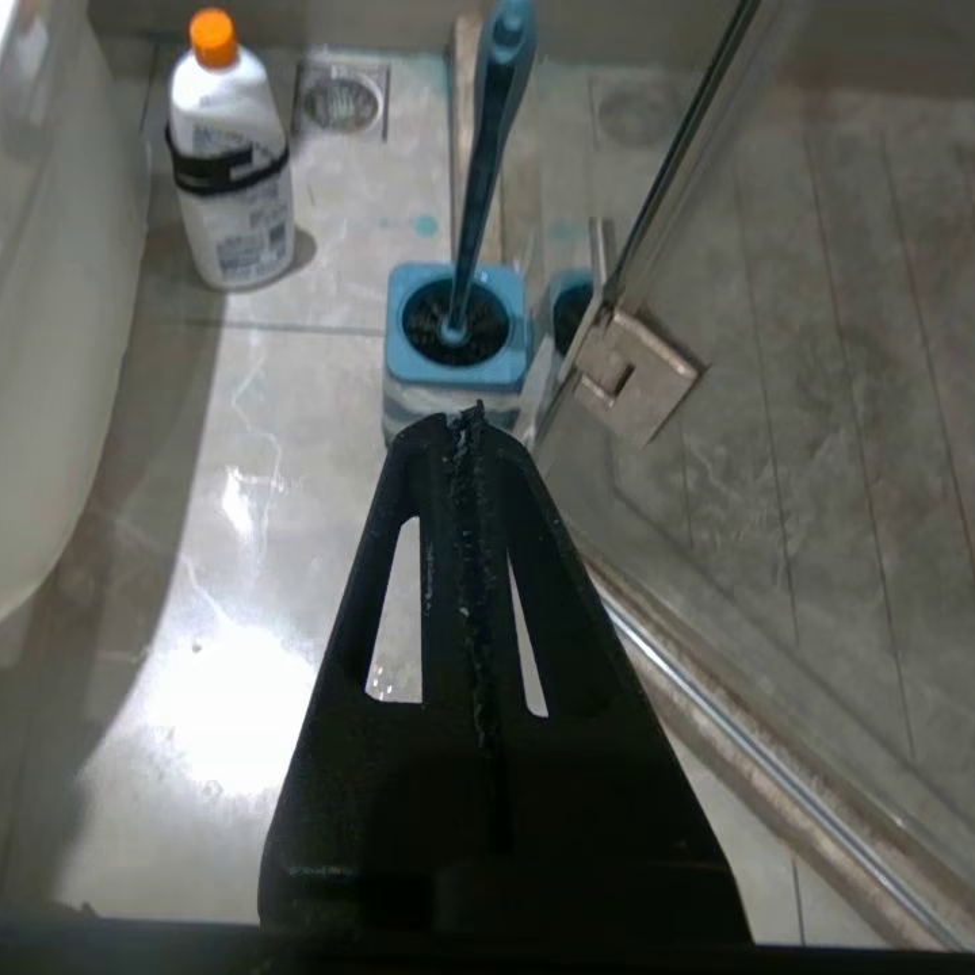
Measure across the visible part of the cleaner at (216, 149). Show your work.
True size ≈ 8.8 cm
Edge pixels: (172, 158), (286, 137)
Size in pixels = √((286 - 172)² + (158 - 137)²) = 116 px
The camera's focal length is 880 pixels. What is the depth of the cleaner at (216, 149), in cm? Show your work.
Depth = focal length · true size / size in pixels = 880 · 8.8 / 116 = 66.8 cm
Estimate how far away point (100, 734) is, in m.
0.658
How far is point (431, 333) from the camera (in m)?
0.606
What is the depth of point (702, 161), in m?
0.338
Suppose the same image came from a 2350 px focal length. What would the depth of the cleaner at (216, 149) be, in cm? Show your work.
Depth = focal length · true size / size in pixels = 2350 · 8.8 / 116 = 178.3 cm
